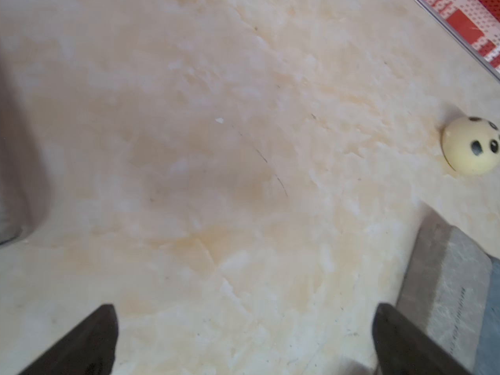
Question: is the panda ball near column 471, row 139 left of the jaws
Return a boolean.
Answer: false

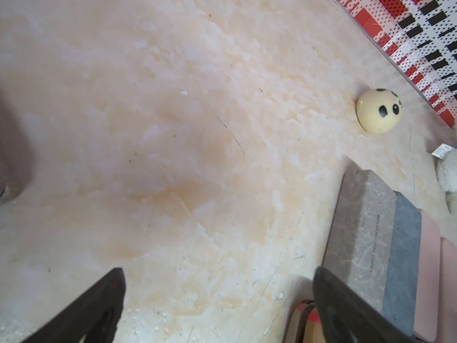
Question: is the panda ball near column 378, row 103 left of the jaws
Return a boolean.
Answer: false

